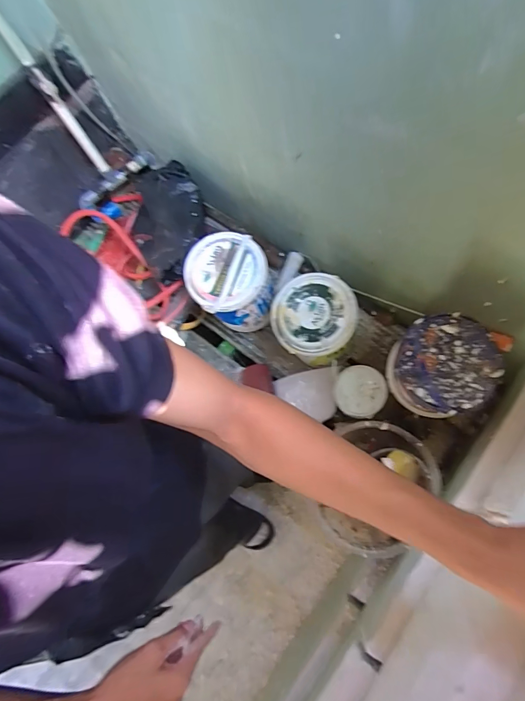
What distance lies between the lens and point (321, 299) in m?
0.809

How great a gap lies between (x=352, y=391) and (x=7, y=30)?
3.015ft

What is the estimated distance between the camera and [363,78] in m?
0.469

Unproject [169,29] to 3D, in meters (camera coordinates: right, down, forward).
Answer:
(-0.148, -0.547, 0.708)

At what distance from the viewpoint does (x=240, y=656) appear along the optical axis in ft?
4.254

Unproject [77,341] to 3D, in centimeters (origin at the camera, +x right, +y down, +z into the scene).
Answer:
(-10.0, -0.4, 23.3)

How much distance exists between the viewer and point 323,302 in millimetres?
806

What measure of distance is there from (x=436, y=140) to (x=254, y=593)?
1.424 m

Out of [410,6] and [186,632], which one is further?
[186,632]

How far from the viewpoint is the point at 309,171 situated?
2.288 feet

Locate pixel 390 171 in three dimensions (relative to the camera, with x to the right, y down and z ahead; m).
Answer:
(0.190, -0.256, 0.541)

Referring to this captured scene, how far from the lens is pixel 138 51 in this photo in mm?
795

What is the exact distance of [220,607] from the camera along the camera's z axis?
4.348 ft

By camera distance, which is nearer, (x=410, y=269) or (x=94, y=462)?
(x=94, y=462)

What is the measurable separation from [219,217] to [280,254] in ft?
0.700

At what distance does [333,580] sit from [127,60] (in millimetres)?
1531

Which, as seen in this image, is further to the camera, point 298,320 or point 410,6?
point 298,320

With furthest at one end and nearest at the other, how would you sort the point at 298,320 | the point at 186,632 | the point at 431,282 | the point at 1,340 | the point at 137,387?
the point at 298,320 > the point at 431,282 > the point at 186,632 > the point at 137,387 > the point at 1,340

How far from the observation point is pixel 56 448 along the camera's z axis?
0.246 meters

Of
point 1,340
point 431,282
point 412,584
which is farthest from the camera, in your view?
point 431,282

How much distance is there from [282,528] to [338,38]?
1.375 meters

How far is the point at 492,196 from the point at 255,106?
0.437 m

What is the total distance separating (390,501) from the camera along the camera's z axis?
0.944 feet
